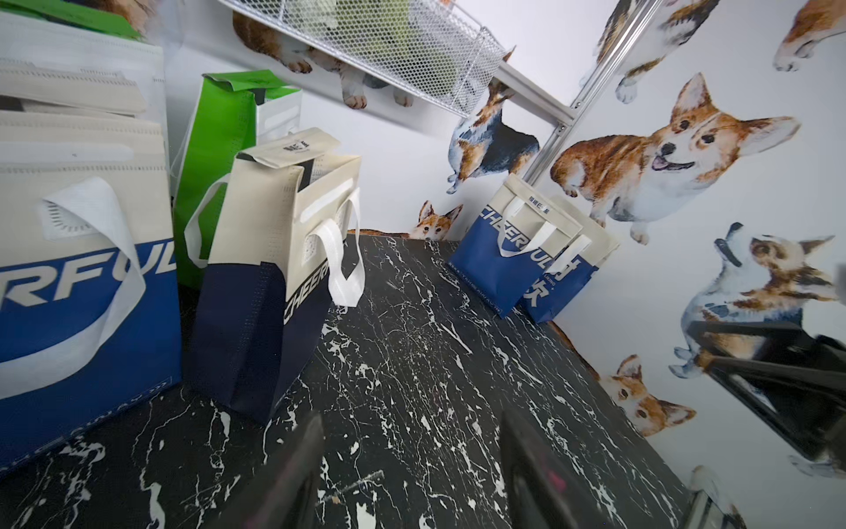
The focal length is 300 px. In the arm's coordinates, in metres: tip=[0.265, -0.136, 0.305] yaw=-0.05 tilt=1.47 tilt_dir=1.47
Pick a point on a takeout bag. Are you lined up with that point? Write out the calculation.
Takeout bag: pixel (275, 256)
Going straight down, the gripper lands: below the image
Error right in the image: about -0.086 m
Error up in the image: about 0.152 m
Image right, in the arm's axes = (cos(yaw), sin(yaw)) = (cos(-0.05), sin(-0.05)) = (0.999, -0.050)
Image up, in the arm's axes = (-sin(yaw), cos(yaw)) = (0.050, 0.999)
Move = error right * image right + error up * image up = -0.086 * (0.999, -0.050) + 0.152 * (0.050, 0.999) = (-0.078, 0.156) m
Target = tip + move = (0.265, -0.136) + (-0.078, 0.156) = (0.187, 0.020) m
Length of the move = sqrt((-0.078)^2 + 0.156^2) = 0.174 m
Lined up (within 0.02 m)? 0.174 >= 0.02, so no
